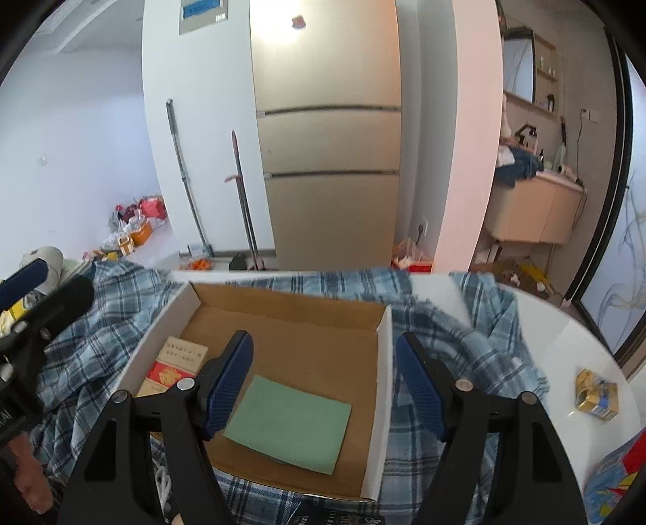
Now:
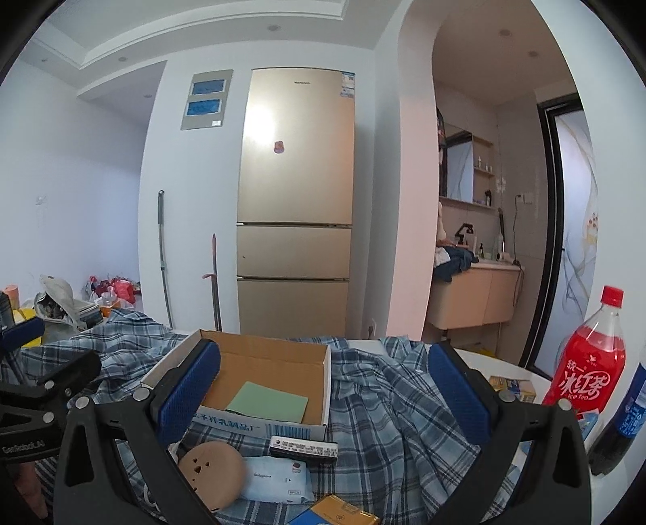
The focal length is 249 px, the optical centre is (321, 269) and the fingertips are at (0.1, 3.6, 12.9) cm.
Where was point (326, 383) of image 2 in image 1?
[382, 385]
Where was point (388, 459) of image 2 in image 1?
out of view
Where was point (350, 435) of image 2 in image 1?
[408, 478]
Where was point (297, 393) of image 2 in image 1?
[336, 397]
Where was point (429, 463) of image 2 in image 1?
out of view
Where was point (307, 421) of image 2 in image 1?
[347, 454]
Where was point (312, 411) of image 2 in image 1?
[356, 430]
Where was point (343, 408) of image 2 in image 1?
[404, 423]
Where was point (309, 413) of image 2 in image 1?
[352, 434]
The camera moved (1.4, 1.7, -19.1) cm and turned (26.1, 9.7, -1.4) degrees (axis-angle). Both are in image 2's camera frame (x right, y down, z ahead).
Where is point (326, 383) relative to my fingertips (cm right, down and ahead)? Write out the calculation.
Same point in image 1: (382, 385)
Lens distortion: noticeable, but triangulation still works here
Without the rotation = (382, 385) rotated by (-26.1, -9.7, 1.4) degrees = (349, 570)
Disparity in y = 570 - 383 = 187 px
Pixels from centre = 570 - 269 = 301 px
Depth = (focal length × move down - pixels from centre × move ahead) / disparity = (249 × 1.7 - 301 × (-19.1)) / 187 = (423.3 - (-5749.1)) / 187 = 6172.4 / 187 = 33.0 cm
Right of the camera ≈ 0.7 cm
Down from the camera ≈ 16.2 cm
Offset = (right, down, depth) - fingertips = (0.7, 16.2, 33.0) - (0.1, 3.6, 12.9) = (0.6, 12.6, 20.1) cm
Between the fingers? no
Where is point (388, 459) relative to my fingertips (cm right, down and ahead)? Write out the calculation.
Same point in image 1: out of view, so can't triangulate
Depth ≈ 19.7 cm
Right of the camera ≈ 7.0 cm
Down from the camera ≈ 19.9 cm
Offset = (right, down, depth) - fingertips = (7.0, 19.9, 19.7) - (0.1, 3.6, 12.9) = (6.9, 16.3, 6.8) cm
Between the fingers? no
